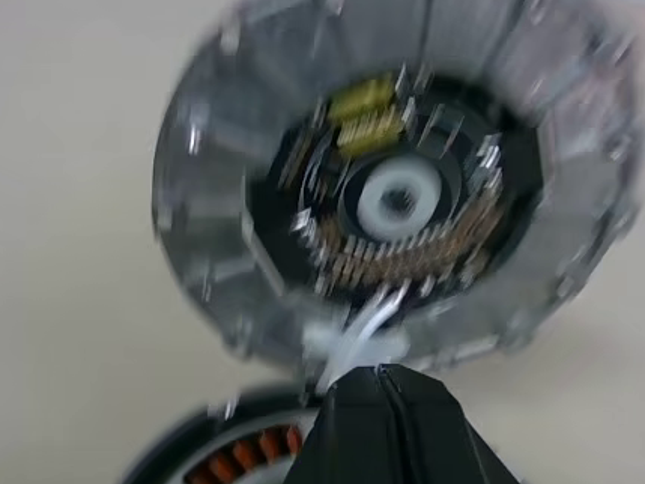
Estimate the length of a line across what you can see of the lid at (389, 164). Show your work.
True span: about 9.1 cm
Endpoints: (154, 184), (642, 144)
Apparent span = sqrt((642 - 154)^2 + (184 - 144)^2) = 490 px
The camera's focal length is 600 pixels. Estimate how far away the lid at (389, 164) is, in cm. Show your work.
Depth = focal length * true span / apparent span = 600 * 9.1 / 490 = 11.1 cm
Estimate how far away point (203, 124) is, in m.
0.101
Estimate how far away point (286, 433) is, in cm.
13.5
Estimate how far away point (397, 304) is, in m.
0.132
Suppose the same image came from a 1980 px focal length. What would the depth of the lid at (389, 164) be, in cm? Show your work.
Depth = focal length * true span / apparent span = 1980 * 9.1 / 490 = 36.8 cm
